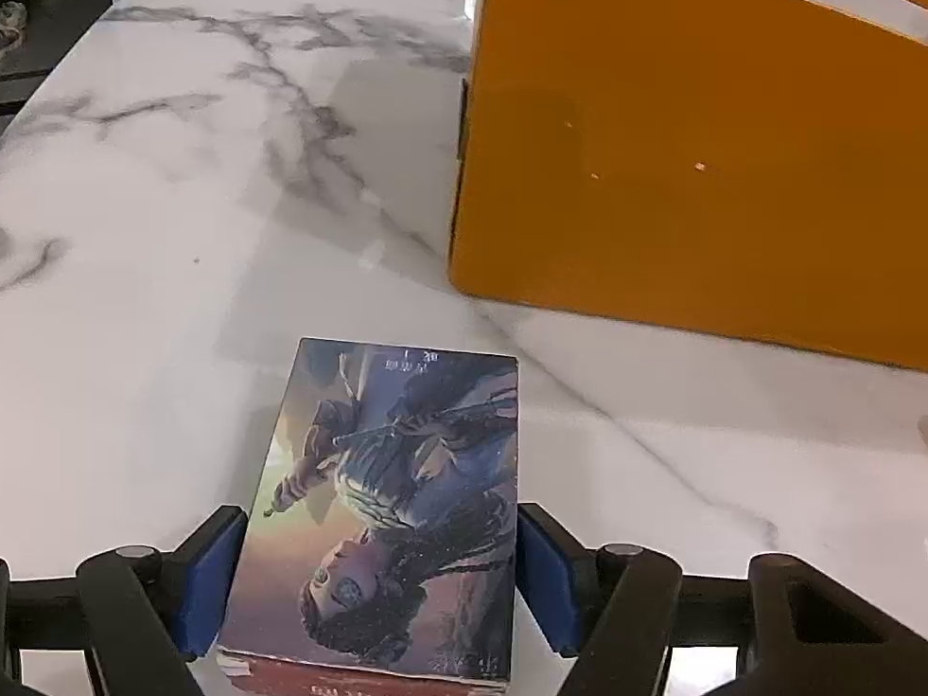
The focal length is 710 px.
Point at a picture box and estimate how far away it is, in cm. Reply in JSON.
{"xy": [393, 505], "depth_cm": 13.8}
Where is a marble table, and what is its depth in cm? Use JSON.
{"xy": [119, 249], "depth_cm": 24.1}
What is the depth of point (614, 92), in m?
0.17
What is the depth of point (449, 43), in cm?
38.6
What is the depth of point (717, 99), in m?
0.16
